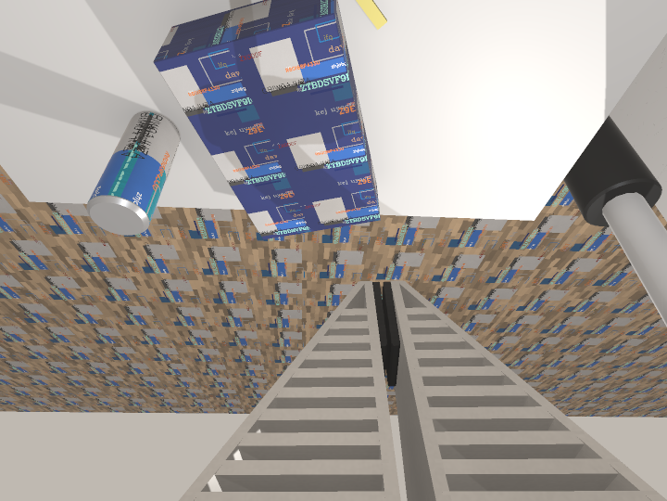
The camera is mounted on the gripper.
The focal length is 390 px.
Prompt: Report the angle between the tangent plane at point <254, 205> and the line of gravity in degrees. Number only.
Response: 90

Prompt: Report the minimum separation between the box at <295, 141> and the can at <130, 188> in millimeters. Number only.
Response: 53

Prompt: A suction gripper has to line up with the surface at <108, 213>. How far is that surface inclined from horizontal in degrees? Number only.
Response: 0

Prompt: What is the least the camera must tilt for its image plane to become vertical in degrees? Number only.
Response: 37

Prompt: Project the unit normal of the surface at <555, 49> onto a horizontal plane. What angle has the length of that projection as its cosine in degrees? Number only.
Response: 90

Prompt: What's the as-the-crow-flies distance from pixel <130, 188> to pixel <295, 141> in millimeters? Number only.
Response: 156

